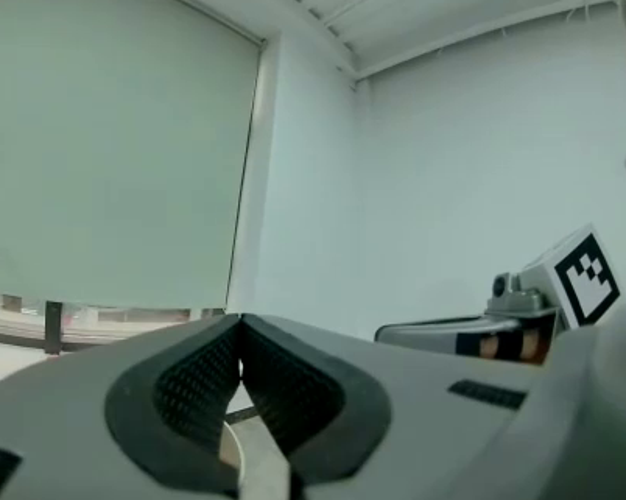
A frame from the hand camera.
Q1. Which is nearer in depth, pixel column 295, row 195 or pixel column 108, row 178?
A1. Pixel column 108, row 178

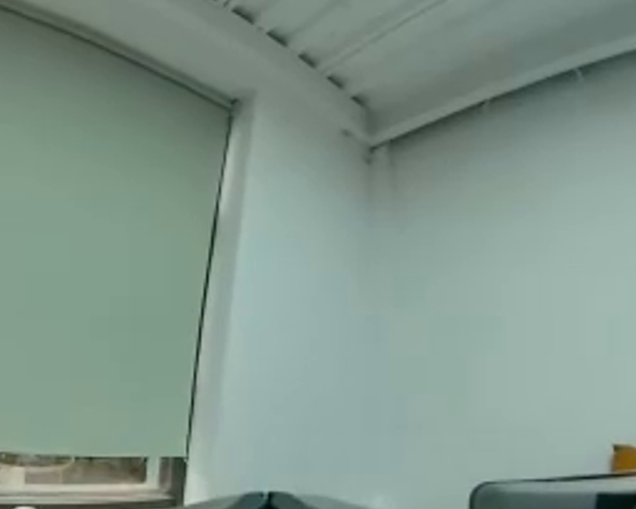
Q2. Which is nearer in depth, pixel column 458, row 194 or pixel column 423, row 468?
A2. Pixel column 423, row 468

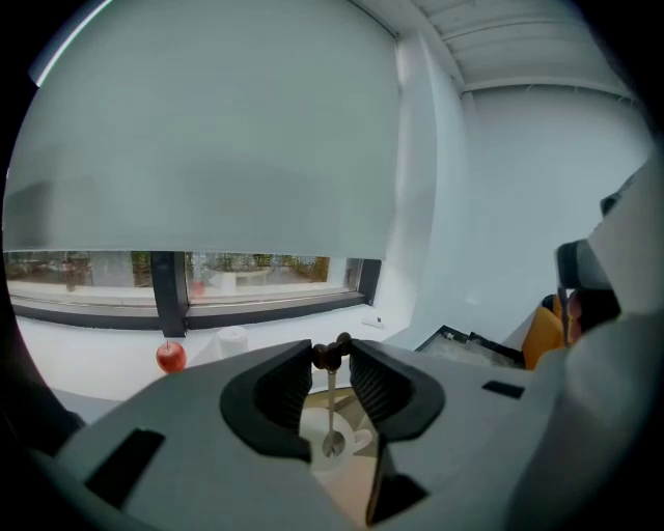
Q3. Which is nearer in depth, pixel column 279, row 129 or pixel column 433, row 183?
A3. Pixel column 279, row 129

